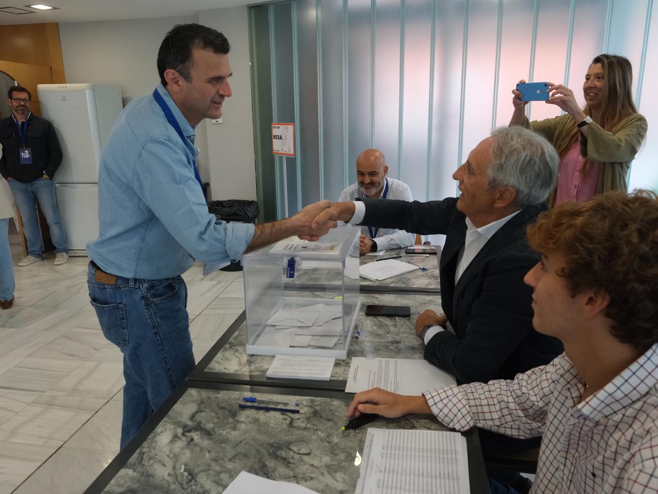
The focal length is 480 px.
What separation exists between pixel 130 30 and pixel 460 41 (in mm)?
3884

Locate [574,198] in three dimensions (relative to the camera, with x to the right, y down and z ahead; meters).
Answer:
(1.35, -0.27, 2.64)

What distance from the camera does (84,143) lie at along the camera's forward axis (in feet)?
17.4

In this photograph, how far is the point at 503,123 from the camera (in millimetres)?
4059

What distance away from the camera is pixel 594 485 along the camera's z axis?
86cm

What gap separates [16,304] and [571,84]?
487 centimetres

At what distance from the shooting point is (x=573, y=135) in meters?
2.61

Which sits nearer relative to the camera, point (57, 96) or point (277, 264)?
point (277, 264)

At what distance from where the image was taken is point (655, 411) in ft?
2.43

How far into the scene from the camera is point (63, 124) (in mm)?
5296

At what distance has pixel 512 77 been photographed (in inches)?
155

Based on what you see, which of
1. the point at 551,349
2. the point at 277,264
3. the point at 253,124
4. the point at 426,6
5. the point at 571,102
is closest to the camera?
the point at 551,349

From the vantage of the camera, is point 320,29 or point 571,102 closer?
point 571,102

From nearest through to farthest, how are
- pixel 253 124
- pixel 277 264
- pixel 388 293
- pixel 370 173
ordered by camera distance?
pixel 277 264
pixel 388 293
pixel 370 173
pixel 253 124

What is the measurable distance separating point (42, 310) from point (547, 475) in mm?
4047

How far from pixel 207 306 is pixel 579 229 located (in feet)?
11.6

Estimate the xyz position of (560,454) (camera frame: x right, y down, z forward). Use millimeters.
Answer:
(471, 422, 975)

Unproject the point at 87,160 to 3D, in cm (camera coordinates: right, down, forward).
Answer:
(-267, -95, 534)

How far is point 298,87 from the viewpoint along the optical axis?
476cm

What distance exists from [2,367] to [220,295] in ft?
5.48

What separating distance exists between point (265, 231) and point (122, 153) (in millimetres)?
486

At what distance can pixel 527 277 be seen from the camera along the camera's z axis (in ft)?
3.20
